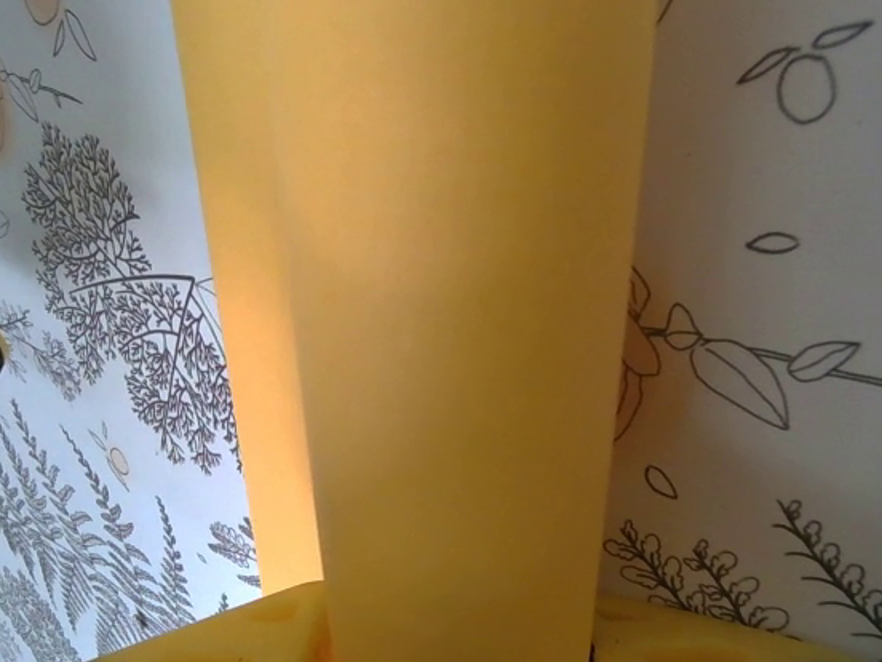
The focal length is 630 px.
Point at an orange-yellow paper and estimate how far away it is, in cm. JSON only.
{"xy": [457, 127], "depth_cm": 4.4}
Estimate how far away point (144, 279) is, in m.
0.12
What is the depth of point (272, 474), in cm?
11.1
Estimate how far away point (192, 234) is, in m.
0.11
